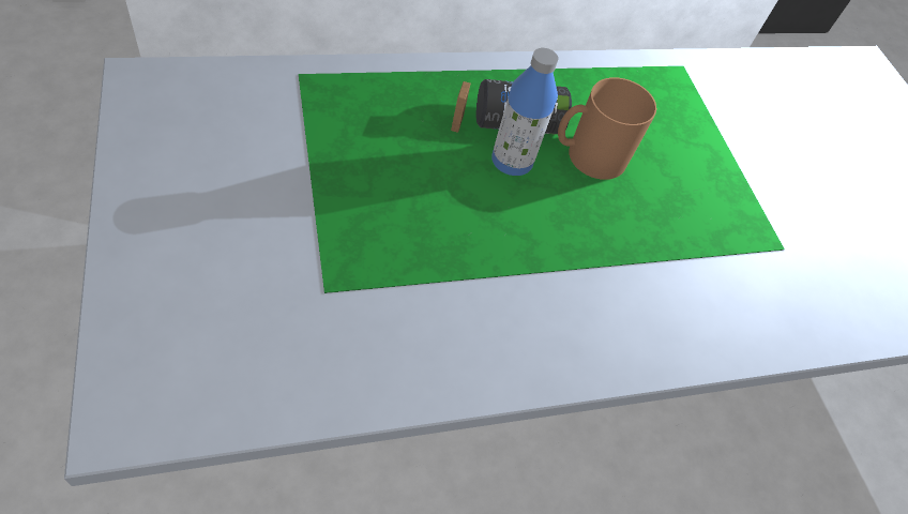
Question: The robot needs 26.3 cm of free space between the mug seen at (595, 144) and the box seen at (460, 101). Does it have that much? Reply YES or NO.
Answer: NO

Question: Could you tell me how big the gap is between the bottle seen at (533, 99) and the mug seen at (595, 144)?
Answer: roughly 2.6 cm

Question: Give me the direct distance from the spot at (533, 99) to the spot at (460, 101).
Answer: roughly 12.6 cm

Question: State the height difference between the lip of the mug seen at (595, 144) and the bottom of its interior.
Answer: roughly 10.4 cm

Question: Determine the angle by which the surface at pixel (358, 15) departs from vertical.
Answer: roughly 0 deg

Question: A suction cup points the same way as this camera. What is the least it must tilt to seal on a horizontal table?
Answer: roughly 36 deg

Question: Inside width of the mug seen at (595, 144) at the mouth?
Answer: roughly 8.3 cm

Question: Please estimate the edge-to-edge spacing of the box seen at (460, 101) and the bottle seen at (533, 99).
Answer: roughly 5.6 cm

